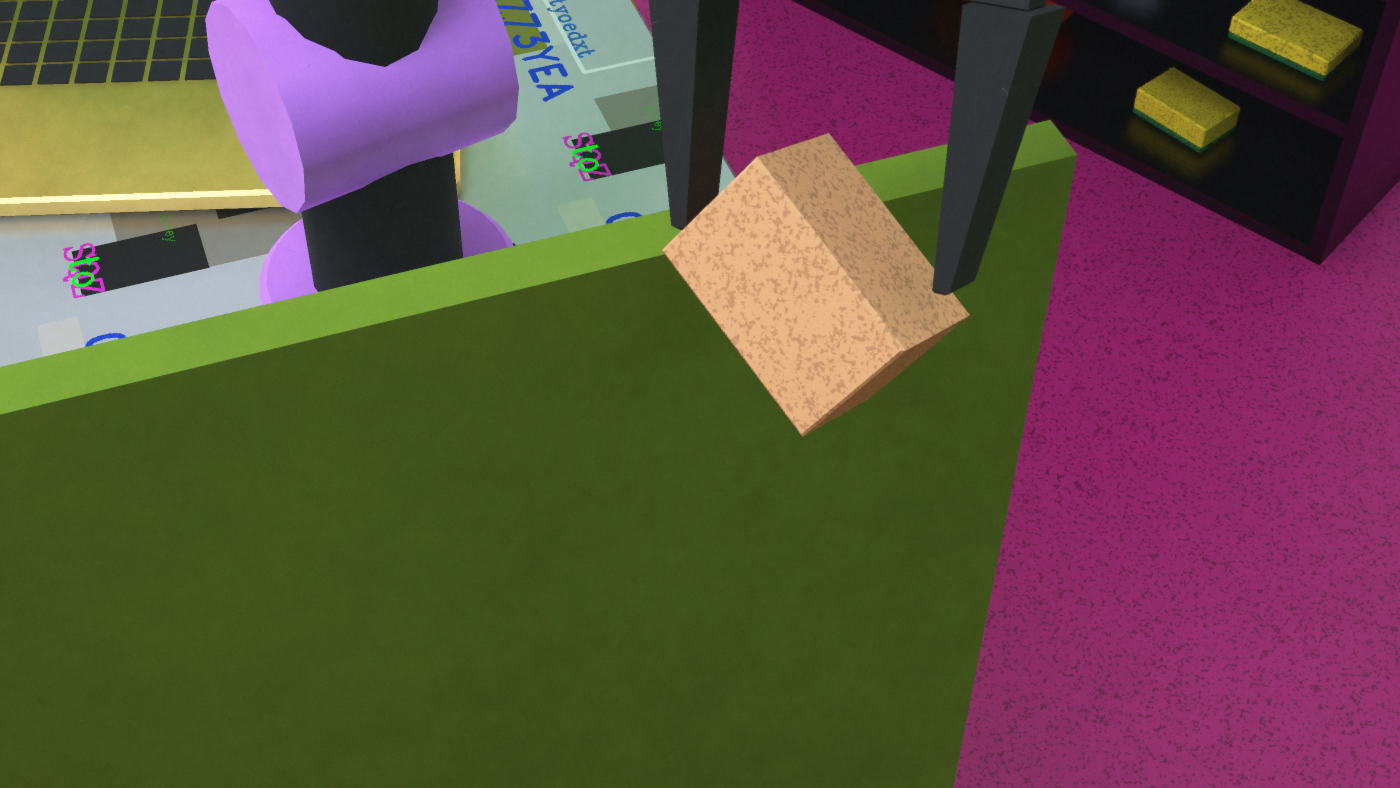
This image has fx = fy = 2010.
Q1. Which sits closer to the camera, the point at (1261, 92) or the point at (829, 141), in this frame?
A1. The point at (829, 141), I think.

Q2. What's the z-distance of the box located at (813, 281) from the camera?
A2. Depth: 0.54 m.

Q3. Find the difference in distance from the camera, the point at (1170, 290) versus the point at (137, 187).
A3. About 1.10 m further away.

Q4. Tell me the distance from the camera to the point at (1002, 567).
A4. Roughly 1.84 m from the viewpoint.

